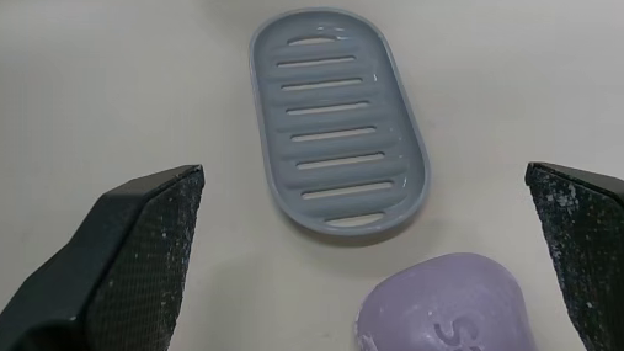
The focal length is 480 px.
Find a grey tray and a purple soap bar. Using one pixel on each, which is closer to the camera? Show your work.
Grey tray: at (341, 143), depth ~ 15.6 cm
Purple soap bar: at (443, 328), depth ~ 10.8 cm
Compare the depths: 10.8 < 15.6
Closer: purple soap bar
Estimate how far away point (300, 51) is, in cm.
17.8
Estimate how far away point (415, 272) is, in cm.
11.9
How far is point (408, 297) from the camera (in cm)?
11.4
